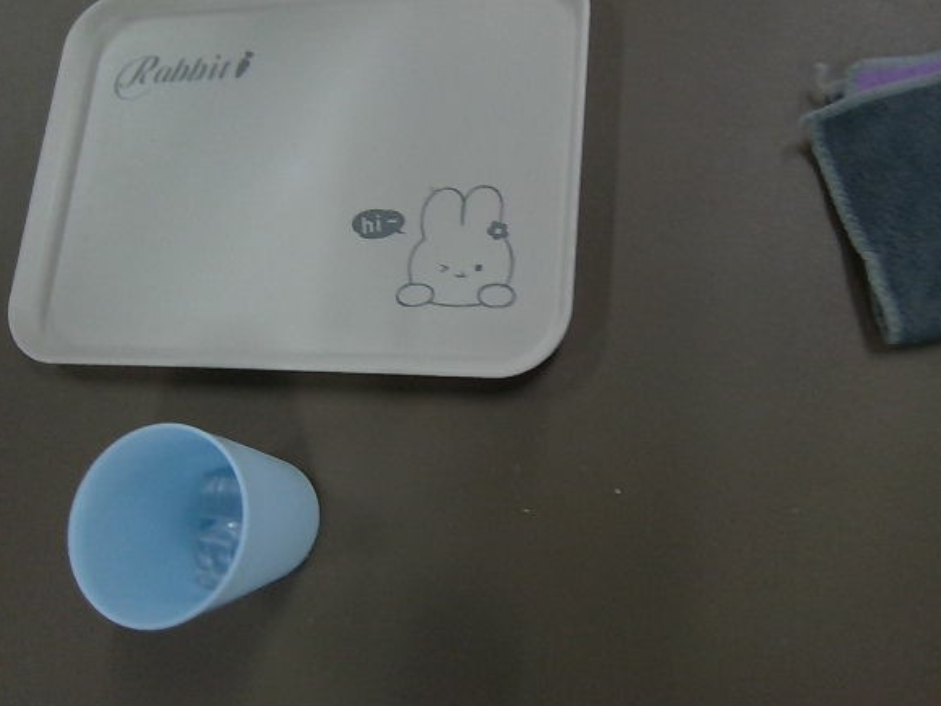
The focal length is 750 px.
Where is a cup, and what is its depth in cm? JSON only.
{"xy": [189, 516], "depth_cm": 34.5}
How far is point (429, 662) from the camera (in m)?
0.33
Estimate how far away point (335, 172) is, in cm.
39.3
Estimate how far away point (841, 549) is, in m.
0.31
